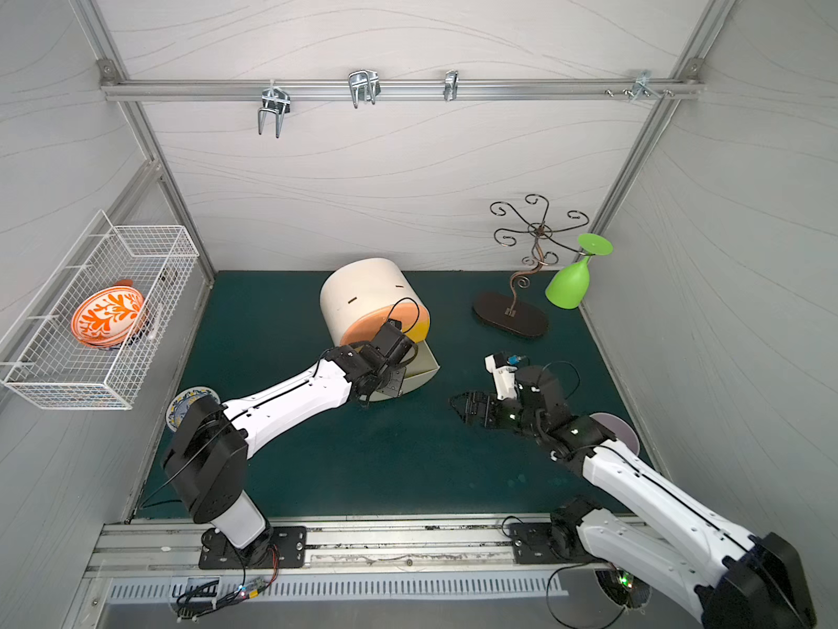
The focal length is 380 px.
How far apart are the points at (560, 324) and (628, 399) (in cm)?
25.5
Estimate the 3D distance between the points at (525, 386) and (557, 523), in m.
0.261
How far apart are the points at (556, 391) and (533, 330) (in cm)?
49.7
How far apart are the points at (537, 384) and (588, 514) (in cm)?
25.5
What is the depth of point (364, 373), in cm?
59.8
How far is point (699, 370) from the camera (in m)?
0.791
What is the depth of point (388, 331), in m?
0.658
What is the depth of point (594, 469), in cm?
54.8
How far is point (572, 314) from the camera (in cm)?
112.8
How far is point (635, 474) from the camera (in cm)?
51.8
